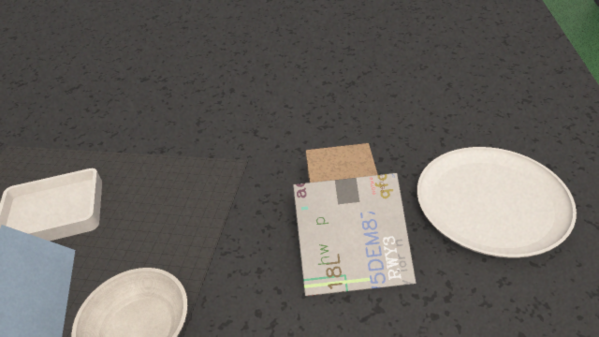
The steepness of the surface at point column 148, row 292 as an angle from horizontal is 45 deg.
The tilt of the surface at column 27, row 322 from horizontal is 52 deg.
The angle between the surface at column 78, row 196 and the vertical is 90 deg.
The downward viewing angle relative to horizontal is 43 deg.
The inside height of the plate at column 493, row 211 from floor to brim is 8 mm.
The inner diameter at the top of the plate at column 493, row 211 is 127 mm.
